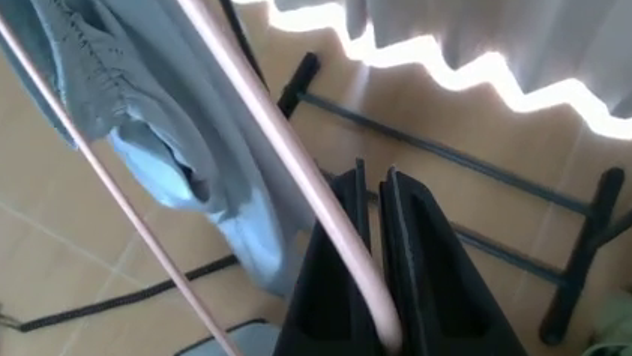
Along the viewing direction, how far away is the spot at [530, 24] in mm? 965 mm
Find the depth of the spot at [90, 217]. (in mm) 1127 mm
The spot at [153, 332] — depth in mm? 1012 mm
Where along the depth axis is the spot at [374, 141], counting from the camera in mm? 1065 mm
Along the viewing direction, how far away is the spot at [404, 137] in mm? 1051 mm
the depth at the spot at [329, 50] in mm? 1153 mm
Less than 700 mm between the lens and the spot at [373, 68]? Nope
